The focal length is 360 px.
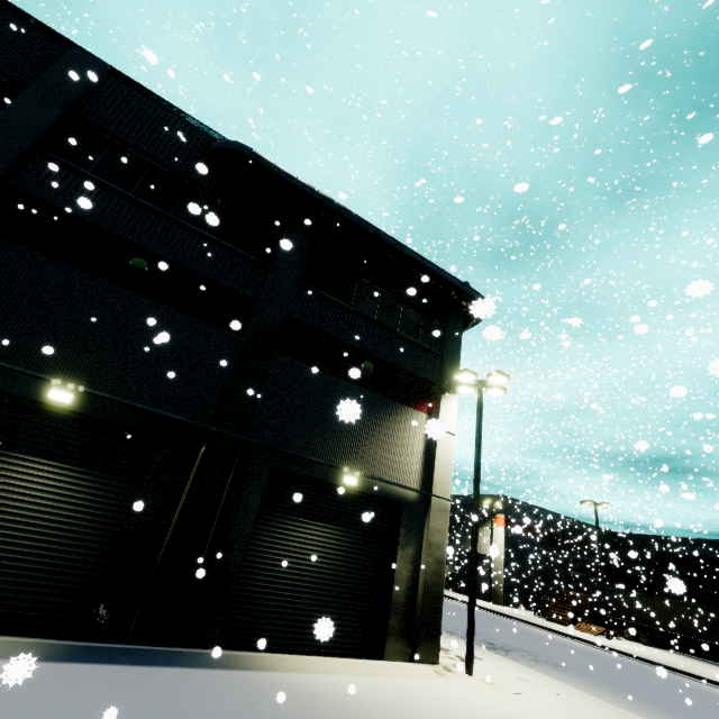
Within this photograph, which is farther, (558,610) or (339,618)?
(558,610)

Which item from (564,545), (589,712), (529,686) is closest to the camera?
(589,712)

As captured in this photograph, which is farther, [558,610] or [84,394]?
[558,610]

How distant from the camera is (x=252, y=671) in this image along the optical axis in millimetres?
7797

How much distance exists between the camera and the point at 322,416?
39.5 ft

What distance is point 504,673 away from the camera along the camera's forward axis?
11.9 metres

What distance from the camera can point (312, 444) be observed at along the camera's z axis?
11555mm

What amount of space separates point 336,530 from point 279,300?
778cm

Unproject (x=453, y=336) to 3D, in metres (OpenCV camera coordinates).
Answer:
(4.26, -1.05, 16.34)

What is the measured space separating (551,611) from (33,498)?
3916cm

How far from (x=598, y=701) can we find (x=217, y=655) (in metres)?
13.0

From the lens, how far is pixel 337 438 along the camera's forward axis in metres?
12.1

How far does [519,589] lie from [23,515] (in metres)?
44.9

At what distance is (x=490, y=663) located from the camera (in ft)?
42.0

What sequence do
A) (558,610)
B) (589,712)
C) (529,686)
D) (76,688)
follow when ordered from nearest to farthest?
(76,688), (589,712), (529,686), (558,610)

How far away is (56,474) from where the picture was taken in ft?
27.7

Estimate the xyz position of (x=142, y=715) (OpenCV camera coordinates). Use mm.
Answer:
(-3255, 5324, 5383)

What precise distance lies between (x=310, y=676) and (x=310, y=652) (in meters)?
2.07

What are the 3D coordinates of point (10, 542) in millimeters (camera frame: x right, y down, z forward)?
(-7501, 3926, 7730)

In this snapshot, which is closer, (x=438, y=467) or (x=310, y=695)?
(x=310, y=695)

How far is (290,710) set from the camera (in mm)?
6469

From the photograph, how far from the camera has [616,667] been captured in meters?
18.5

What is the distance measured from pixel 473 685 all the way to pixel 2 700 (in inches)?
411
